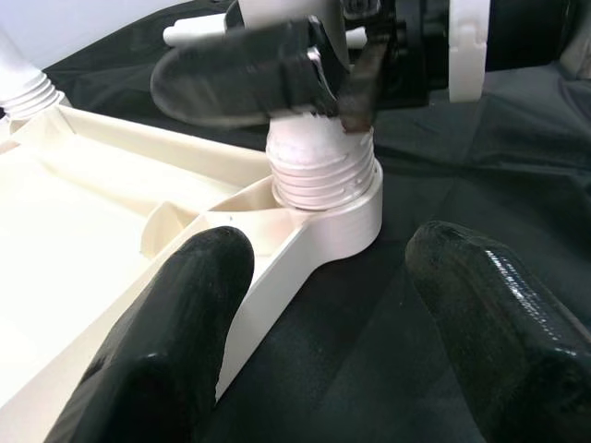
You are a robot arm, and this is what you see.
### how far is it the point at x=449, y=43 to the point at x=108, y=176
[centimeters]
22.7cm

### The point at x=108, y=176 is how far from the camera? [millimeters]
256mm

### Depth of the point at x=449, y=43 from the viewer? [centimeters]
11.4cm

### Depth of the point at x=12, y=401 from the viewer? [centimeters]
11.4cm

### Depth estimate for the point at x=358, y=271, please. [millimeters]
193mm

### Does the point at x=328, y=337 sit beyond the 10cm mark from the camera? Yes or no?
yes

